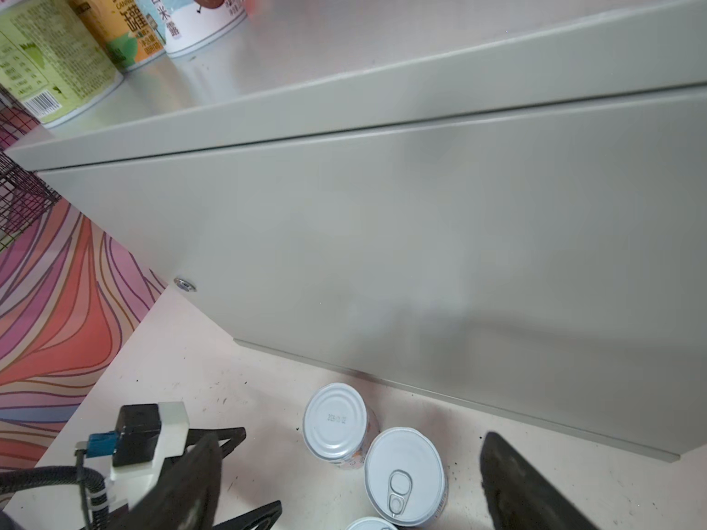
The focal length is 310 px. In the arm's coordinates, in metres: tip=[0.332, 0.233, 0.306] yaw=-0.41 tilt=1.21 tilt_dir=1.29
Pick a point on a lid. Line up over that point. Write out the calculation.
Lid: at (404, 471)
Going straight down, the gripper lands at: (430, 521)
Error right in the picture ≈ -0.016 m
Error up in the picture ≈ 0.034 m
Picture right, in the arm's axes = (cos(yaw), sin(yaw)) = (cos(-0.41), sin(-0.41)) = (0.917, -0.399)
Picture up, in the arm's axes = (-sin(yaw), cos(yaw)) = (0.399, 0.917)
Move = error right · picture right + error up · picture up = -0.016 · (0.917, -0.399) + 0.034 · (0.399, 0.917) = (-0.001, 0.038) m
Goal = tip + move = (0.332, 0.233) + (-0.001, 0.038) = (0.331, 0.271) m
Length of the move = √((-0.001)² + 0.038²) = 0.038 m
Already lined up (within 0.02 m)? 0.038 ≥ 0.02, so no
